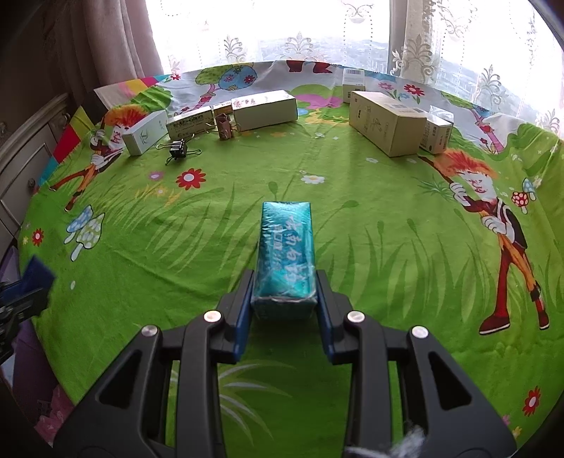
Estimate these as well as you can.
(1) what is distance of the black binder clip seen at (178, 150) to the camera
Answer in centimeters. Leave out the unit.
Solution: 23.0
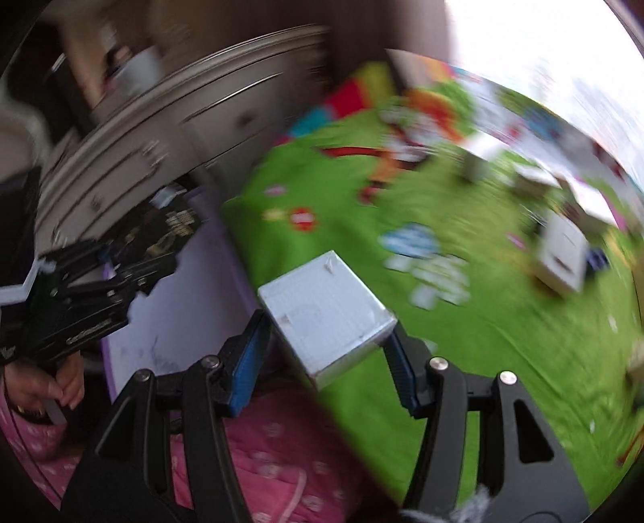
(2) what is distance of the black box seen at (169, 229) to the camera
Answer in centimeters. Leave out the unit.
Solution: 16.0
